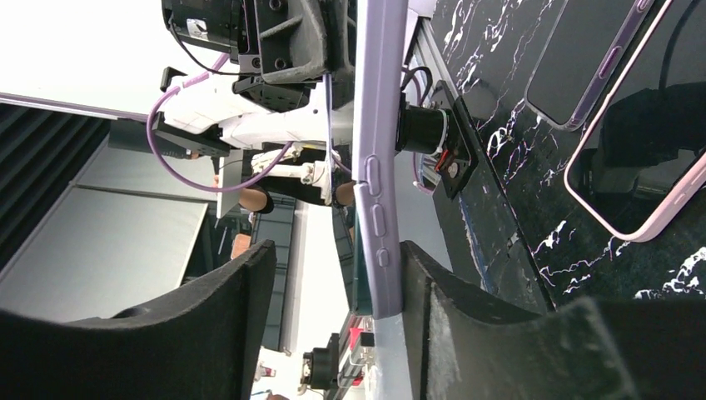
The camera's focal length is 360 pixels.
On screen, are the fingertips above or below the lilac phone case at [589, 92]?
below
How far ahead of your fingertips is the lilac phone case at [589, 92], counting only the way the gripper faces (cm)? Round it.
13 centimetres
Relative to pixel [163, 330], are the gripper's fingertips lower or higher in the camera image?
higher
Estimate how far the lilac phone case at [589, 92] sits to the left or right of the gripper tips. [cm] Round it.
right by 17 centimetres
